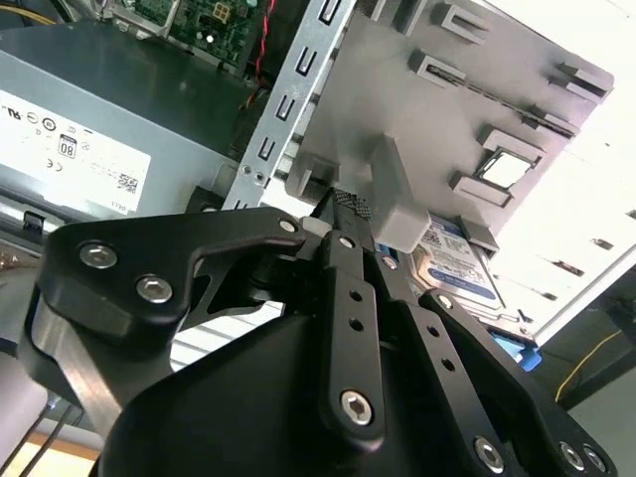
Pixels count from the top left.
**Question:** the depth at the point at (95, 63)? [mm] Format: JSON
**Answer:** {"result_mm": 220}

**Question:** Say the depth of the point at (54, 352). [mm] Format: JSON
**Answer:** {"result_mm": 74}

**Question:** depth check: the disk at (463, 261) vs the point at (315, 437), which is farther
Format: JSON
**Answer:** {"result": "disk at (463, 261)"}

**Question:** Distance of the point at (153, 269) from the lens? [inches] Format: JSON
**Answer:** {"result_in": 3.0}

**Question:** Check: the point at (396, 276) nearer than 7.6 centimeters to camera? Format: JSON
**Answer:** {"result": false}

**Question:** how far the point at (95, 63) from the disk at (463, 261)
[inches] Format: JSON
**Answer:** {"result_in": 11.5}

